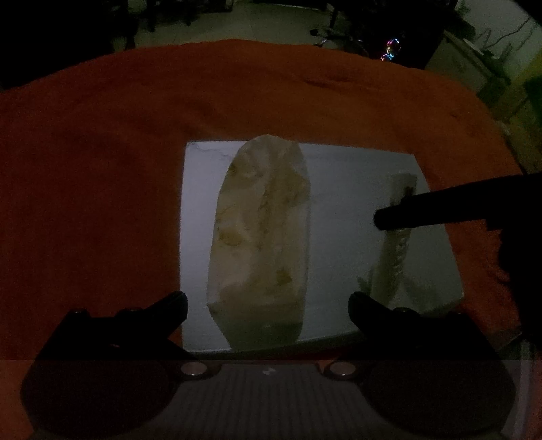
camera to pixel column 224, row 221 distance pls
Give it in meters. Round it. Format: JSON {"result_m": 0.22}
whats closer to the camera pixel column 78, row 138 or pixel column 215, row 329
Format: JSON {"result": "pixel column 215, row 329"}
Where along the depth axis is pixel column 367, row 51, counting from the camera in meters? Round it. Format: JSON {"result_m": 1.12}
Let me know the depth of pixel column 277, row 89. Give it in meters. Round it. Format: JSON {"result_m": 0.41}
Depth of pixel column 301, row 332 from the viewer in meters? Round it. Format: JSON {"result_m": 0.21}
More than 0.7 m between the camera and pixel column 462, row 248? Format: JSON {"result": false}
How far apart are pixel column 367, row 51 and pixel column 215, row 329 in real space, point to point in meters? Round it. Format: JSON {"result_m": 1.61}
